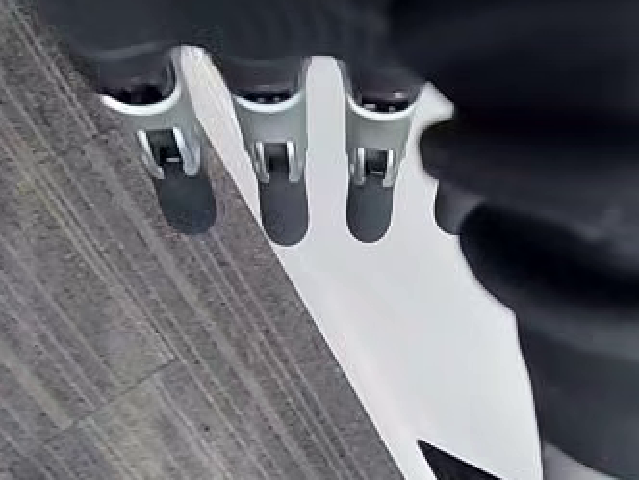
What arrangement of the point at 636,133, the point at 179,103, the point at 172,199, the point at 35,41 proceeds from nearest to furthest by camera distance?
the point at 636,133, the point at 179,103, the point at 172,199, the point at 35,41

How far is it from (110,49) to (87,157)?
0.546m

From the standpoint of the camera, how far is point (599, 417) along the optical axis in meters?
0.054

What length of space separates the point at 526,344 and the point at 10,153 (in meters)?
0.596

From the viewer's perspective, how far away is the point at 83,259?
60.0 cm

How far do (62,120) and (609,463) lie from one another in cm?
60.4

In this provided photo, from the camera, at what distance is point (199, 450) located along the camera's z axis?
64.6 cm

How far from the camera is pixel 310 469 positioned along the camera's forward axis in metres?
0.688

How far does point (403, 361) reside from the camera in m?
0.605

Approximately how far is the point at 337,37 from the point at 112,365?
60.5 centimetres

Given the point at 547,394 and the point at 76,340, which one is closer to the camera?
the point at 547,394

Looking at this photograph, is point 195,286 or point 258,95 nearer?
point 258,95

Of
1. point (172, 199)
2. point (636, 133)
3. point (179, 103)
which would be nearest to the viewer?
point (636, 133)

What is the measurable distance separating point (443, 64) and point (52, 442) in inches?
25.52

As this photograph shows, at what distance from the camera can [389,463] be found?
72.0 cm

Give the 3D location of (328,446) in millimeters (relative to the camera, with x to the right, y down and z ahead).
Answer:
(9, 250, 692)

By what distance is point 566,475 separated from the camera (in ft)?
0.198

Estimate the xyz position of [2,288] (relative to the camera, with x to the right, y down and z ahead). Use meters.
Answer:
(-0.280, 0.048, 0.585)

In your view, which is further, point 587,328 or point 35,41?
point 35,41

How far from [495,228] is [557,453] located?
2.7 cm

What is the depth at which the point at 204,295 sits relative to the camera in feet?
2.085

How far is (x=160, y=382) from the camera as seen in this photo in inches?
24.77

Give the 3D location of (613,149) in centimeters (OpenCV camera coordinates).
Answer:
(2.3, -0.7, 4.5)
